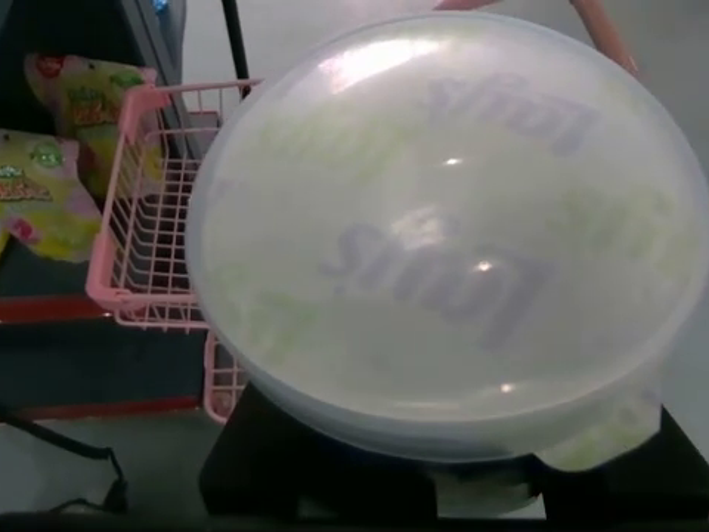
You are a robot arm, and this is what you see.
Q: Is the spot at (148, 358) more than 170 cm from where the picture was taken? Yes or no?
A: no
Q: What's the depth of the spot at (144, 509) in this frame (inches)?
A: 41.9 in
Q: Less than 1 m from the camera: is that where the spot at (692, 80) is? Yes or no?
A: no
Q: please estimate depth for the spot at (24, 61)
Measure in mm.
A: 701 mm
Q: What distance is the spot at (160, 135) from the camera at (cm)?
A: 71.6 cm
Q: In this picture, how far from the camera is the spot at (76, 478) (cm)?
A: 109.0 cm
